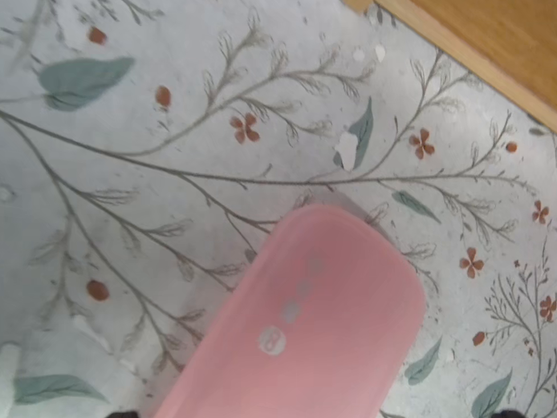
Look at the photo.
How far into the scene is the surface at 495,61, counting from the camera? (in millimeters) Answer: 166 millimeters.
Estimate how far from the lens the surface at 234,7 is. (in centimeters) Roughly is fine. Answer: 16 centimeters.
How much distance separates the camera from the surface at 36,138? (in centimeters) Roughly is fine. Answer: 14 centimeters.
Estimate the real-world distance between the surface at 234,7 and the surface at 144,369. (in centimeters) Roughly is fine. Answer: 14 centimeters.
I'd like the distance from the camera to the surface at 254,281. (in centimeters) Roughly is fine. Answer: 15 centimeters.
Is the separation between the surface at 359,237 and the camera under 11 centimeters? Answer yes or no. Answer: No.
